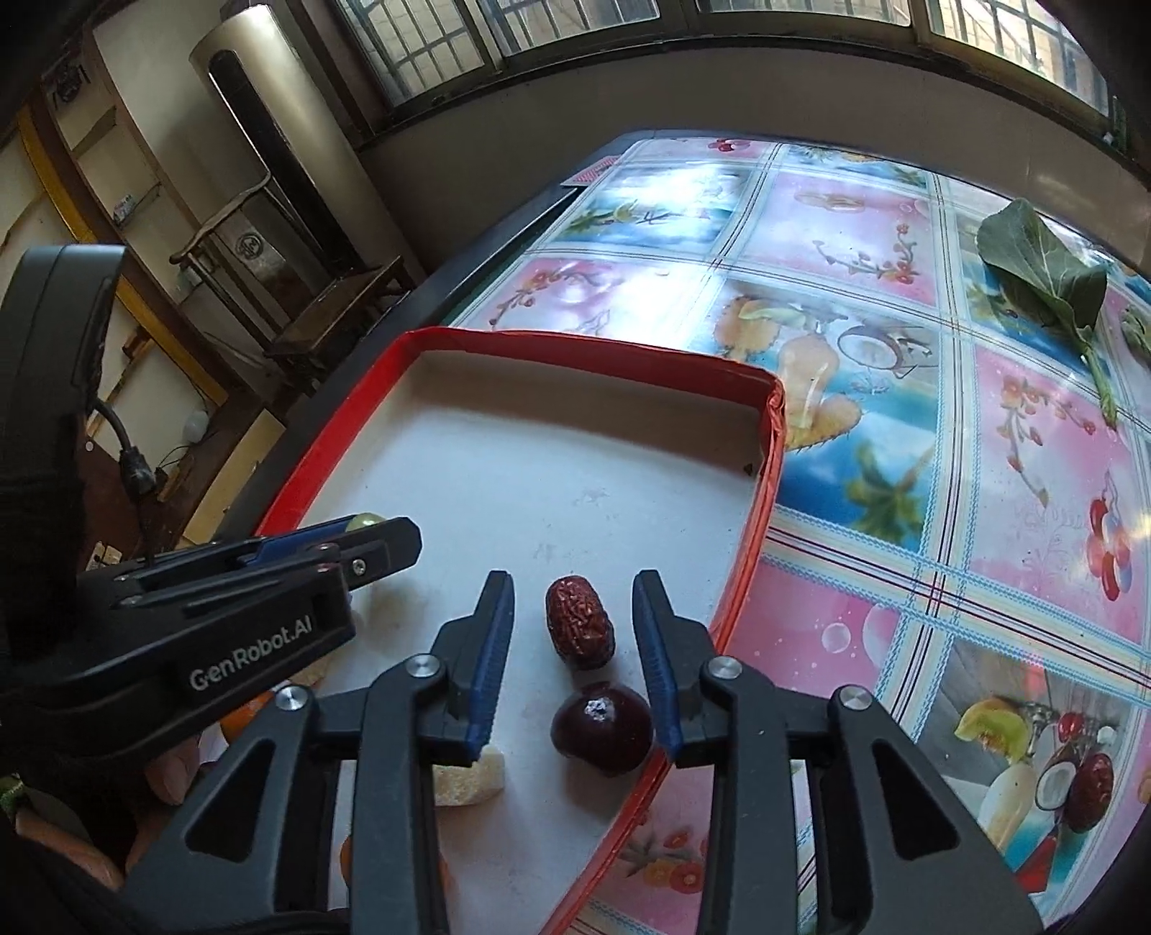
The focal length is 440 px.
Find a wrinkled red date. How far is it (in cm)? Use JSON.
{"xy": [580, 632], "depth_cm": 11.9}
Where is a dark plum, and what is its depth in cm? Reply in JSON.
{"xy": [601, 727], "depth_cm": 10.1}
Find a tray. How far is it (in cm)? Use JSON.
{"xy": [763, 503], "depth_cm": 11.6}
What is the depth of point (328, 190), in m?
1.203
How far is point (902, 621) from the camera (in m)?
0.106
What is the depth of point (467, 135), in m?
1.128
